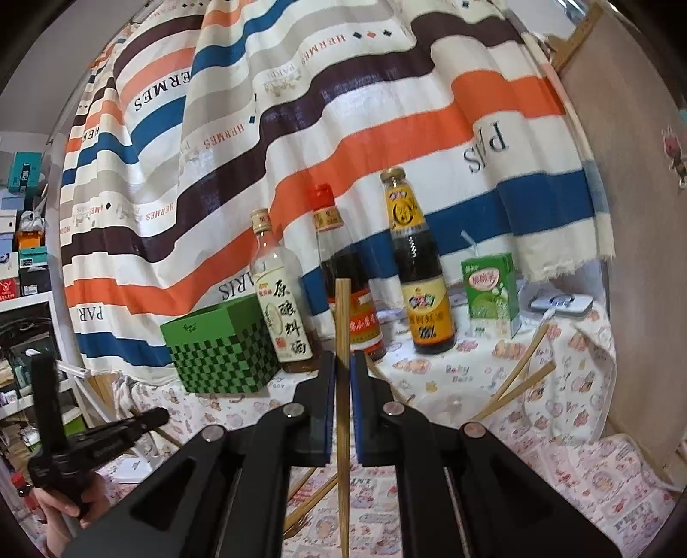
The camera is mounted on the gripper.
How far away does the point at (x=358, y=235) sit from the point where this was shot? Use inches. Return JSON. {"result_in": 14.8}
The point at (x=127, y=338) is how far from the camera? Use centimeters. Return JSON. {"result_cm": 44.2}
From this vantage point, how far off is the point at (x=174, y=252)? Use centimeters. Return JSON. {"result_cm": 41.2}
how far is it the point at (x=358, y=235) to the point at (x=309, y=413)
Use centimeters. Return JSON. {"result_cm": 32.0}
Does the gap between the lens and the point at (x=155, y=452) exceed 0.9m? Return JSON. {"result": false}
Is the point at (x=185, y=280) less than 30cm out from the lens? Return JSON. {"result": false}
